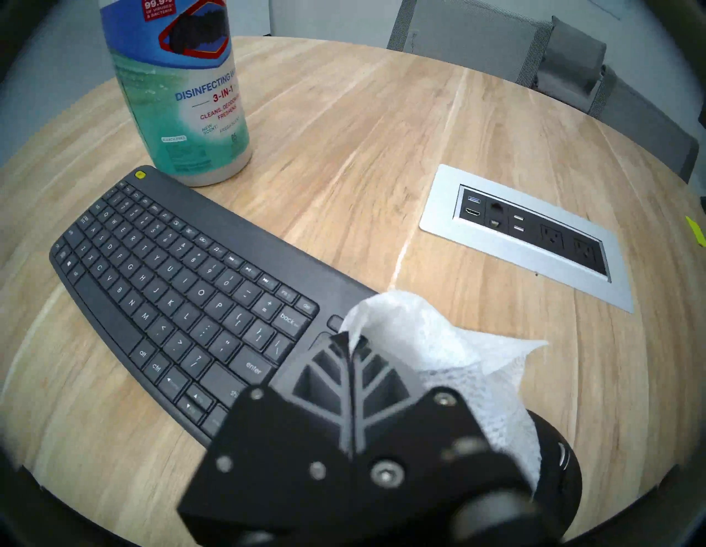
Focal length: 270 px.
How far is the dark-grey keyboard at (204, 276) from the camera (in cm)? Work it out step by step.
True span ~ 13.7 cm
Edges: (118, 357), (258, 227)
Span in pixels = sqrt((258 - 118)**2 + (357 - 227)**2) = 191 px
Depth = focal length * true span / span in pixels = 270 * 13.7 / 191 = 19.4 cm
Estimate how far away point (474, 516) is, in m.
0.038
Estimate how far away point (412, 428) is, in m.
0.061
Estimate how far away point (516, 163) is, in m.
0.343
